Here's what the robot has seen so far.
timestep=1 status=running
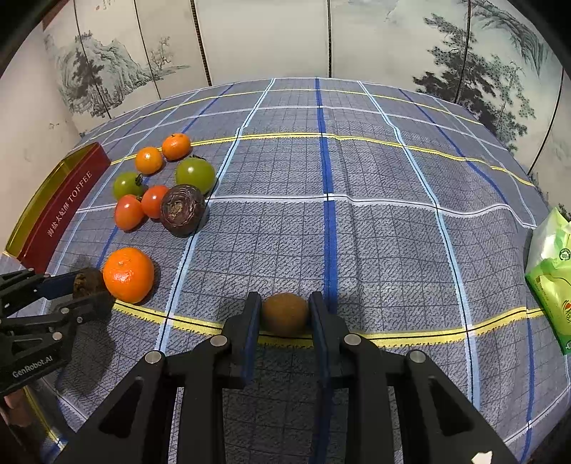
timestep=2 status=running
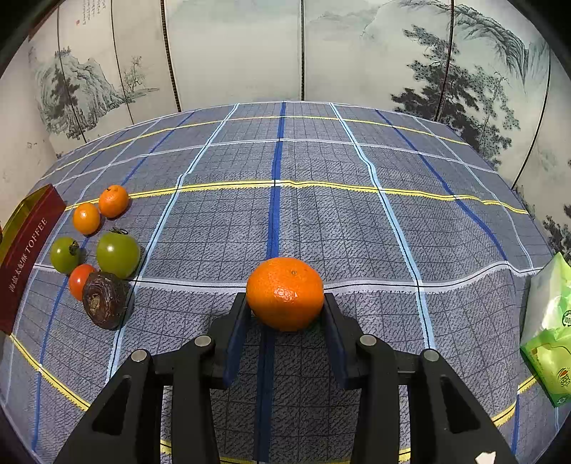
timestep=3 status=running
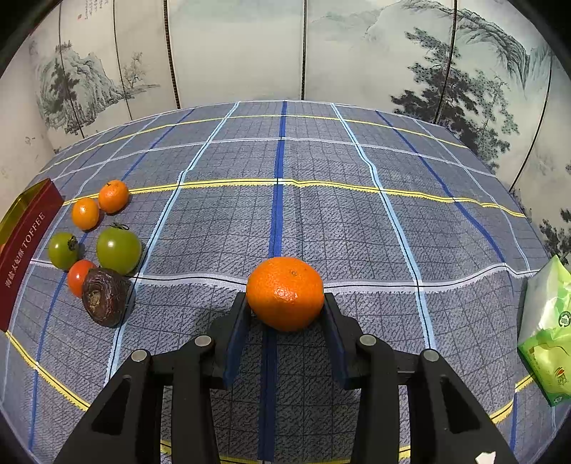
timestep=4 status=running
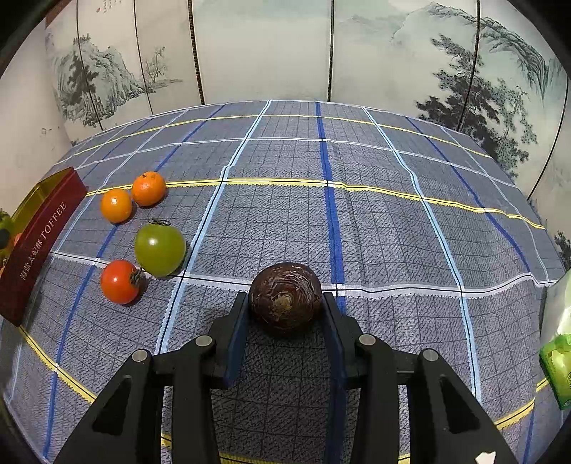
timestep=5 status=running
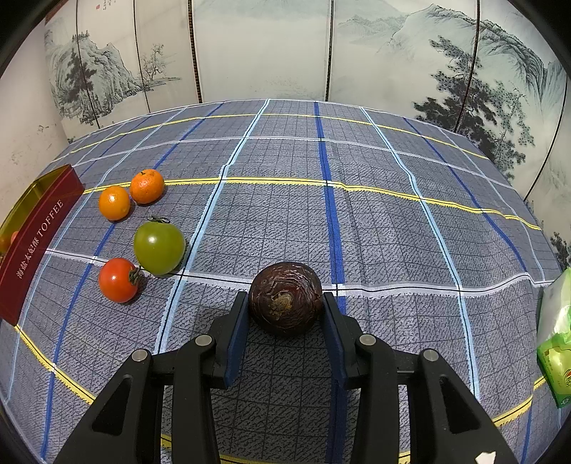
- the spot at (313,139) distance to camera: 26.9 centimeters
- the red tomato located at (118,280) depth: 10.9 centimeters
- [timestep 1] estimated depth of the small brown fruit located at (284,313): 10.5 centimeters
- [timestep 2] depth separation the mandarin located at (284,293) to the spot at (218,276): 4.2 centimeters
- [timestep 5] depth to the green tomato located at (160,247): 11.9 centimeters
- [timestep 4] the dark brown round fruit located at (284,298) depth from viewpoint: 10.0 centimeters
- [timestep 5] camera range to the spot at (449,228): 16.7 centimeters
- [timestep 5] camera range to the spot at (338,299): 12.8 centimeters
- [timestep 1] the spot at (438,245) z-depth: 14.0 centimeters
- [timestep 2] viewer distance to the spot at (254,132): 29.3 centimeters
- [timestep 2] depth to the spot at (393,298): 12.5 centimeters
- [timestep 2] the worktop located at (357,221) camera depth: 16.9 centimeters
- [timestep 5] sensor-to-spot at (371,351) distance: 6.7 centimeters
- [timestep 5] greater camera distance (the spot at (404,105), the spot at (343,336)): the spot at (404,105)
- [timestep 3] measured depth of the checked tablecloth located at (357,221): 17.1 centimeters
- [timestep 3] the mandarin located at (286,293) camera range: 9.9 centimeters
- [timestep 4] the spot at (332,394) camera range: 9.2 centimeters
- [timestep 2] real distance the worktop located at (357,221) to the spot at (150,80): 105.2 centimeters
